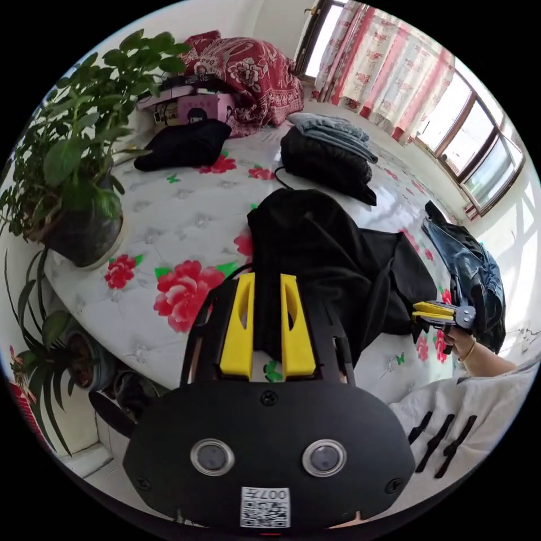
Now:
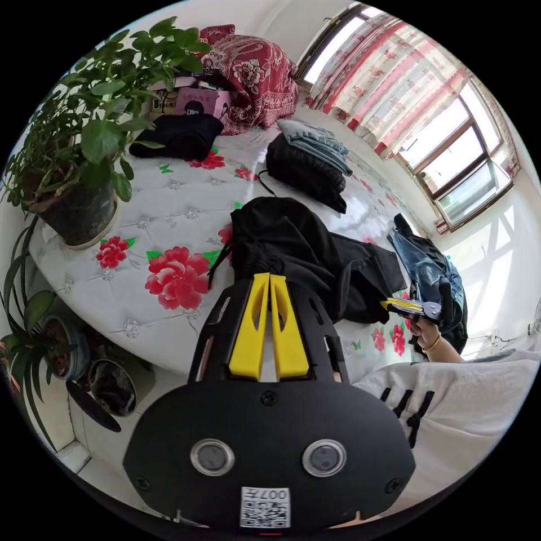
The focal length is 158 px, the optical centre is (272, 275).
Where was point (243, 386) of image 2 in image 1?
on the gripper
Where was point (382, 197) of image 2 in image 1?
[409, 185]
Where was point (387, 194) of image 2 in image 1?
[413, 181]
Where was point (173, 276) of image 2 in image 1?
[184, 295]
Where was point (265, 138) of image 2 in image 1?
[277, 136]
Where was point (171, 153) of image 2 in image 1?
[177, 162]
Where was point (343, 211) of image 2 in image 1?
[373, 203]
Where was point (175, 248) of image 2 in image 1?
[186, 263]
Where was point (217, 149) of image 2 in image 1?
[227, 151]
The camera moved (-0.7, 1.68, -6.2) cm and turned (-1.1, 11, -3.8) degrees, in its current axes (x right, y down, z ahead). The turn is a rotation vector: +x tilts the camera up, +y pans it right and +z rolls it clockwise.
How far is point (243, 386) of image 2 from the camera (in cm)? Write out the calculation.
Same point in image 1: it moves with the camera, so can't triangulate
Depth: about 5.0 cm
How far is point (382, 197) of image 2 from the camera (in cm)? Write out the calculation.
Same point in image 1: (409, 185)
Lens distortion: too large to triangulate
Depth: about 124.7 cm
